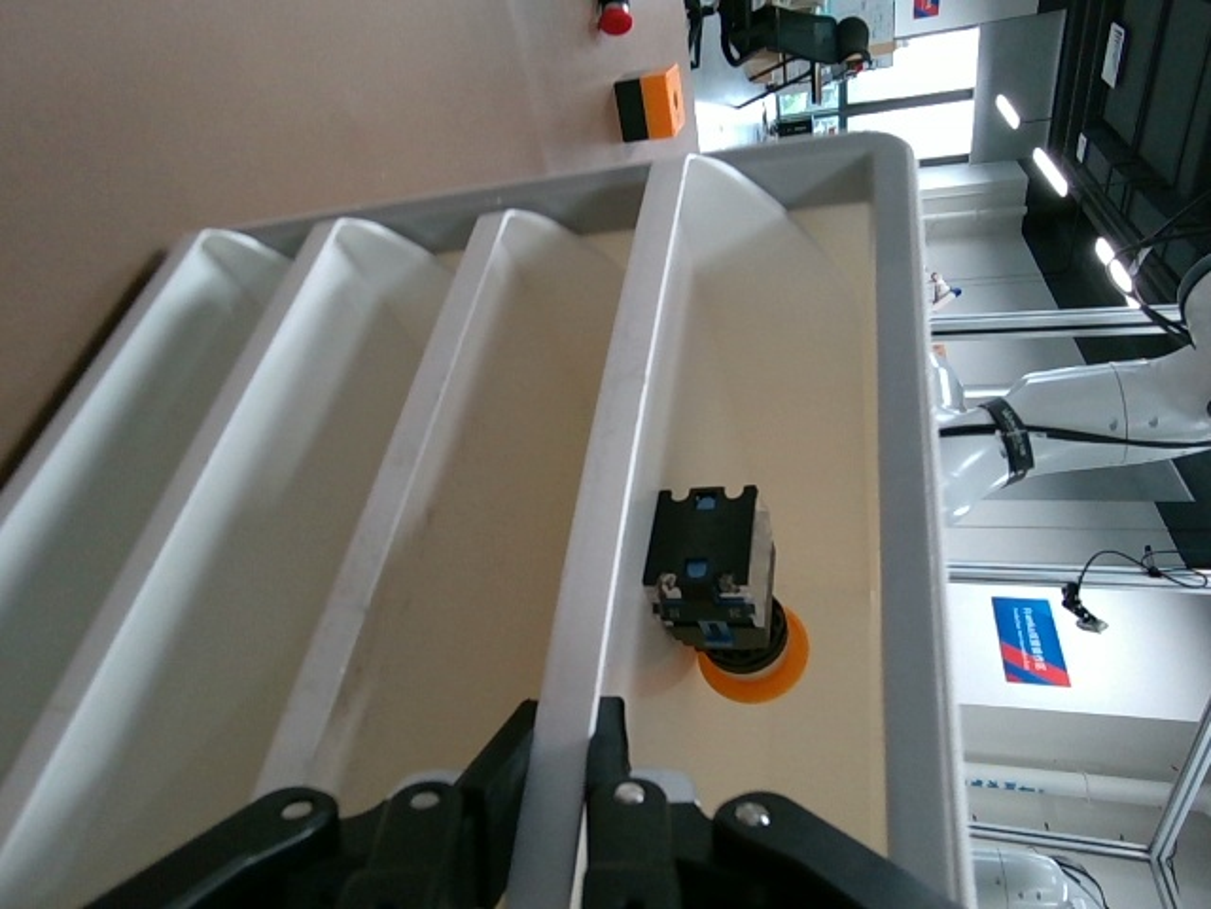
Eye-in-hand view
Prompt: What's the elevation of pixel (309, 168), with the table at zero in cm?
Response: 0.0cm

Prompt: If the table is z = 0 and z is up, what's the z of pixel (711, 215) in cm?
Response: 22.3cm

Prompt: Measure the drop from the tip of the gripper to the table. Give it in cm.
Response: 20.4cm

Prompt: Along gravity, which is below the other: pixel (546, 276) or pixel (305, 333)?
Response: pixel (305, 333)

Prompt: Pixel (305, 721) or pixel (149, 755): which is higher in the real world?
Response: pixel (305, 721)

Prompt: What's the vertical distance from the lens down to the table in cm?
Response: 26.6cm

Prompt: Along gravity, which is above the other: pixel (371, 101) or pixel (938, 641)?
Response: pixel (938, 641)

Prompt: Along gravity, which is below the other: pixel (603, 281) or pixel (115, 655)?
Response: pixel (115, 655)

